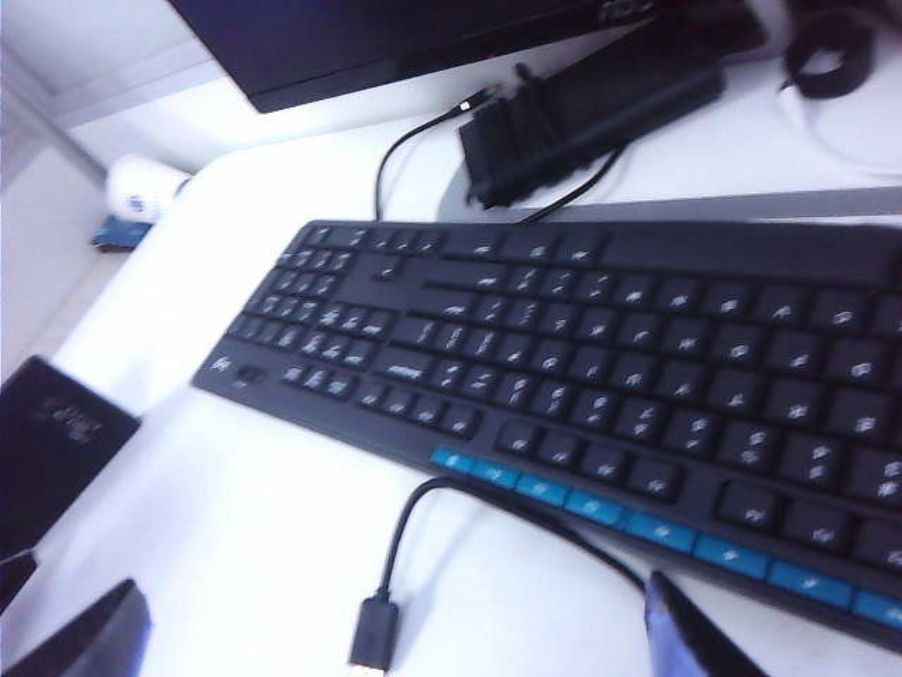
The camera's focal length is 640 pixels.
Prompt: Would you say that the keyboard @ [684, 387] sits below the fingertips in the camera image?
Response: no

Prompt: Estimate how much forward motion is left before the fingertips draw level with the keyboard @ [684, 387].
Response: 13.1 centimetres

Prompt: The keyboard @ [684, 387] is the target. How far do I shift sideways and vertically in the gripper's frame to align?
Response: right by 8.9 centimetres; down by 5.8 centimetres

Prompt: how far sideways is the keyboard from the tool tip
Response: right by 8.9 centimetres

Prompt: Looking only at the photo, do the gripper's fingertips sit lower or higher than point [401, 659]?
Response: higher

